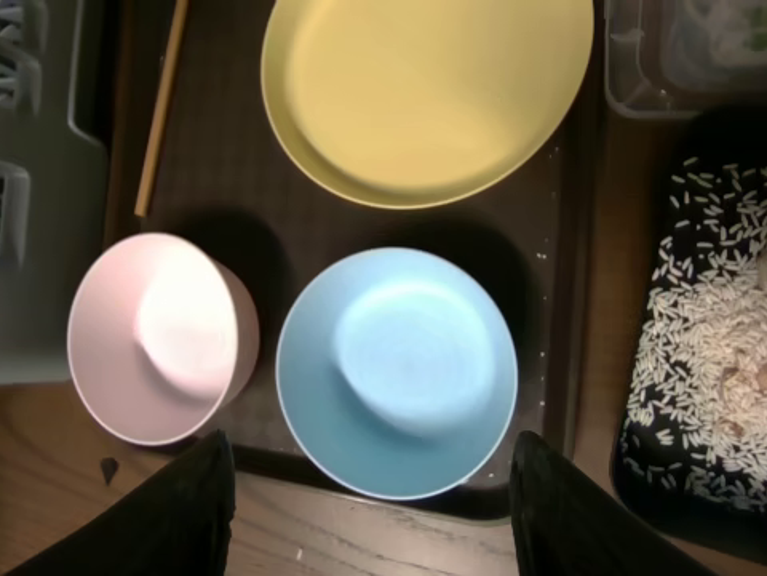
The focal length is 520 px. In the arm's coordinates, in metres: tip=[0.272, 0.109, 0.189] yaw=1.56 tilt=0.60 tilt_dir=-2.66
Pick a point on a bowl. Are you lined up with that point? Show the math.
Bowl: pixel (397, 352)
Spot straight below the gripper: (479, 384)
Offset right in the image ≈ -0.046 m
Offset up in the image ≈ 0.016 m
Image right, in the arm's axes = (cos(yaw), sin(yaw)) = (cos(1.56), sin(1.56)) = (0.011, 1.000)
Image up, in the arm's axes = (-sin(yaw), cos(yaw)) = (-1.000, 0.011)
Move = offset right · image right + offset up · image up = -0.046 · (0.011, 1.000) + 0.016 · (-1.000, 0.011) = (-0.017, -0.046) m
New position = tip + move = (0.272, 0.109) + (-0.017, -0.046) = (0.255, 0.063) m
Length of the move = √((-0.017)² + (-0.046)²) = 0.049 m
Lined up (within 0.02 m)? 0.049 ≥ 0.02, so no
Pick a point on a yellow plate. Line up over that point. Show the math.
Yellow plate: pixel (419, 87)
Spot straight below the gripper: (479, 384)
Offset right in the image ≈ -0.032 m
Offset up in the image ≈ 0.169 m
Image right, in the arm's axes = (cos(yaw), sin(yaw)) = (cos(1.56), sin(1.56)) = (0.011, 1.000)
Image up, in the arm's axes = (-sin(yaw), cos(yaw)) = (-1.000, 0.011)
Move = offset right · image right + offset up · image up = -0.032 · (0.011, 1.000) + 0.169 · (-1.000, 0.011) = (-0.169, -0.030) m
New position = tip + move = (0.272, 0.109) + (-0.169, -0.030) = (0.103, 0.079) m
Length of the move = √((-0.169)² + (-0.030)²) = 0.172 m
Lined up already (within 0.02 m)? 0.172 ≥ 0.02, so no
